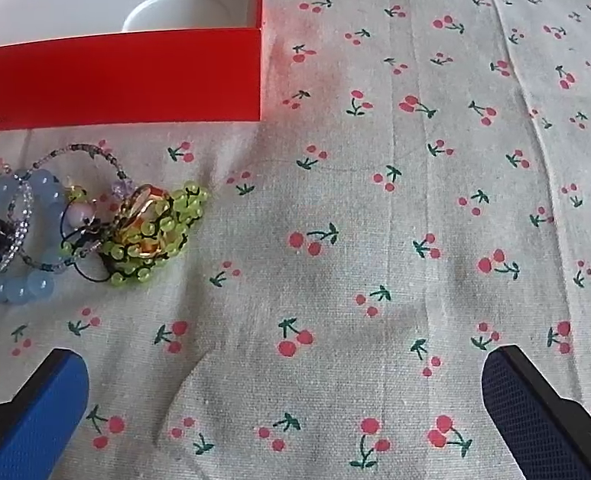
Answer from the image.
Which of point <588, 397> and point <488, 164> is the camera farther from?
Point <488, 164> is further away.
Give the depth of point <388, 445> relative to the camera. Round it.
Looks like 15 centimeters.
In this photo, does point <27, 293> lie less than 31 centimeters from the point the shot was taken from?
Yep
